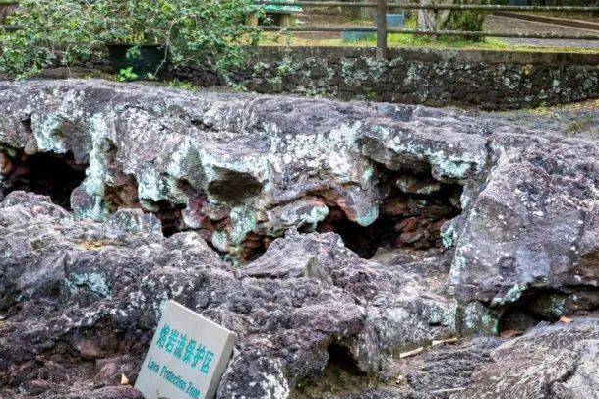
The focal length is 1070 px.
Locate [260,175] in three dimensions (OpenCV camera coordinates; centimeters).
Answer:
(-31, -19, 850)

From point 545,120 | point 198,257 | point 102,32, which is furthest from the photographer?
point 102,32

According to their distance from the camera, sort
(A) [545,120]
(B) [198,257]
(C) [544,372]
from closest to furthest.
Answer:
(C) [544,372] < (B) [198,257] < (A) [545,120]

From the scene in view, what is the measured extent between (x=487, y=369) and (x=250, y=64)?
1193 centimetres

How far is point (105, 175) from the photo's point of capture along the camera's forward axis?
32.3ft

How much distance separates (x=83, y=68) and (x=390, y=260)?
8438mm

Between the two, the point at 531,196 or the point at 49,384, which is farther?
the point at 531,196

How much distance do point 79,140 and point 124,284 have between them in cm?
474

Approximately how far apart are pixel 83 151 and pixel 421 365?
18.1 ft

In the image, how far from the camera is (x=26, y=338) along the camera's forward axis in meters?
5.42

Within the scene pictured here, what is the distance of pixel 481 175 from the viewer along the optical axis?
292 inches

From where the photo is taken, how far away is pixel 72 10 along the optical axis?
45.8ft

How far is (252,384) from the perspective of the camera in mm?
4492

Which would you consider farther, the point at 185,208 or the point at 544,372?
the point at 185,208

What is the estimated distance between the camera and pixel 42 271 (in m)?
6.08

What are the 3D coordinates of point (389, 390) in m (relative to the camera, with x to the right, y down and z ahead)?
(0.42, 0.90, 5.07)

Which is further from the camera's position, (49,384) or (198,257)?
(198,257)

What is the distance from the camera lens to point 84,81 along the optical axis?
10.7 meters

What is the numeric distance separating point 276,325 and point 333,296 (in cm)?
49

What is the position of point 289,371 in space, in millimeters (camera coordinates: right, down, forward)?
(-43, 755, 4721)

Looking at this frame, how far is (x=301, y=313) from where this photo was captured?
4.98 metres

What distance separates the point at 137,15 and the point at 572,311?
8971mm

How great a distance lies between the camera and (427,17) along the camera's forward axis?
19.0 m
